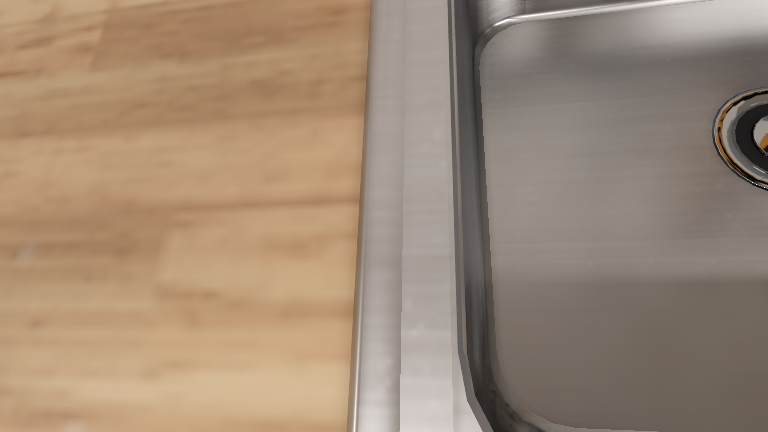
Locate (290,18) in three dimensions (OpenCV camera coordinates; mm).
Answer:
(-47, -99, 225)

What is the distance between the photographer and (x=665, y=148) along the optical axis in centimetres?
34.0

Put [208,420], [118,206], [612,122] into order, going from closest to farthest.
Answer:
[208,420] → [118,206] → [612,122]

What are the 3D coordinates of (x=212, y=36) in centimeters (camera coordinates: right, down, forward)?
(-8.8, -9.2, 23.1)

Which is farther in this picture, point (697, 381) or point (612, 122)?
point (612, 122)

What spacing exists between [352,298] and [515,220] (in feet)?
0.688

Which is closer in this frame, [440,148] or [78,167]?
[440,148]

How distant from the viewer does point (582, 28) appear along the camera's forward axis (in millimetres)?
395

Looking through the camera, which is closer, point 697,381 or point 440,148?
point 440,148

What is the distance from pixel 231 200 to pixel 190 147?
0.123ft

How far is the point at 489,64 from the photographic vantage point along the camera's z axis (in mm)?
399

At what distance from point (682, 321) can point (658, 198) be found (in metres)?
0.088

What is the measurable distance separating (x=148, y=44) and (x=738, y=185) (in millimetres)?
391

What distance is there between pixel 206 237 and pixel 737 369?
318mm

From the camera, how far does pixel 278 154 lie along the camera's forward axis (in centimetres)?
19.5

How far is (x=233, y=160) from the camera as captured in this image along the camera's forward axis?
19.9 cm

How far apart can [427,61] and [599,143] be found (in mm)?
216

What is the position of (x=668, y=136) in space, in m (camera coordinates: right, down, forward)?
(0.217, -0.061, 0.343)

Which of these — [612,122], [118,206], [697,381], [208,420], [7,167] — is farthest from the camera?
[612,122]

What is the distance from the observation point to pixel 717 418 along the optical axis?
0.271 m

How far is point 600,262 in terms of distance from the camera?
31.8 cm

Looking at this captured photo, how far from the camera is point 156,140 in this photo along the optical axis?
0.693 ft

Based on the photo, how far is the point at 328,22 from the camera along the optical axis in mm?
219
